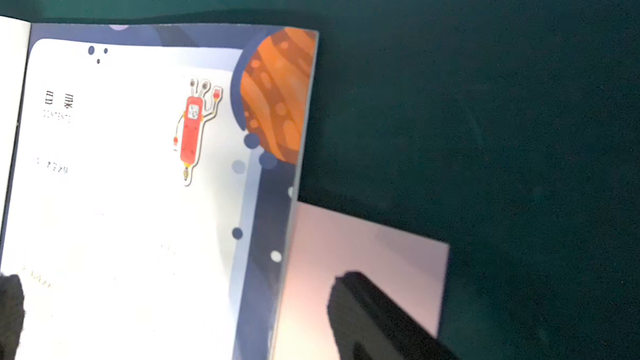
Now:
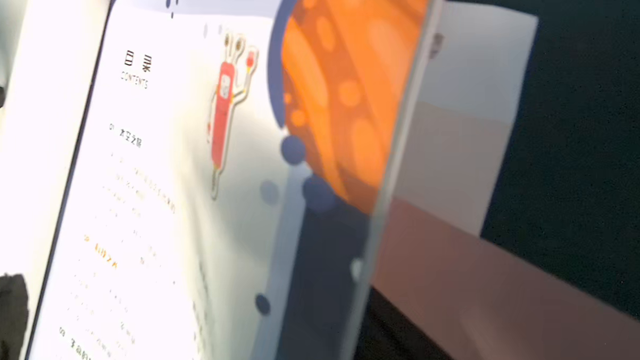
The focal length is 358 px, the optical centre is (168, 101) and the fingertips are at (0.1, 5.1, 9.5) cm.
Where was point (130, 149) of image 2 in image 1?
[58, 177]
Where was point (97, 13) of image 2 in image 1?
[19, 61]
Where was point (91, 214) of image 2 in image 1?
[27, 242]
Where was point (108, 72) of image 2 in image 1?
[30, 112]
